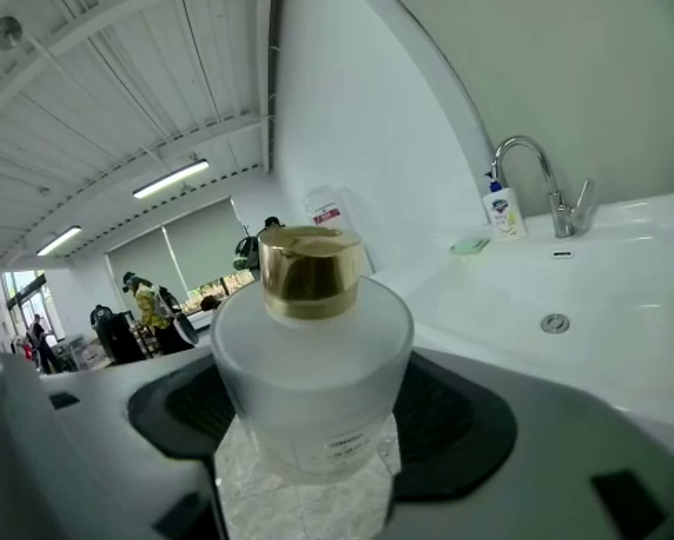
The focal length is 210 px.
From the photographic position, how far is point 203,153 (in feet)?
8.360

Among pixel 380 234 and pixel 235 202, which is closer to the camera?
pixel 380 234

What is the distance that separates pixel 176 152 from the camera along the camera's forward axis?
199.4 cm

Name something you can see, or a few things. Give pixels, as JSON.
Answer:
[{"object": "bottle", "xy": [312, 369]}, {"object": "basin", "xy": [589, 293]}, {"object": "faucet", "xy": [560, 218]}]

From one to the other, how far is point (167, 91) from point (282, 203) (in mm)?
2853

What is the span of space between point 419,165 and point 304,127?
134.1 centimetres

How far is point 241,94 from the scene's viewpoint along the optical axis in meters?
1.796

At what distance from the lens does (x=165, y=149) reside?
1.925 meters

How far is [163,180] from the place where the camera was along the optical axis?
215.3 cm

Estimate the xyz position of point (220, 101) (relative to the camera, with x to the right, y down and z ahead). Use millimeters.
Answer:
(-1335, -1959, 1743)

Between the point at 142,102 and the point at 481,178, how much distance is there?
2767 millimetres

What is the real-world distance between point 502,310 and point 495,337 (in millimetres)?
85

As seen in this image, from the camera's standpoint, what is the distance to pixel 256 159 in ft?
11.674

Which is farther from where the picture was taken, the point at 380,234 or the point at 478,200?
the point at 380,234

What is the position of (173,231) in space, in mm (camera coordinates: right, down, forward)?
(-3349, -731, 3482)

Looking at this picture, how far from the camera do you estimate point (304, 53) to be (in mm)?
984

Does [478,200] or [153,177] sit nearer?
[478,200]

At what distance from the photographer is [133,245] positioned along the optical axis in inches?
124.79
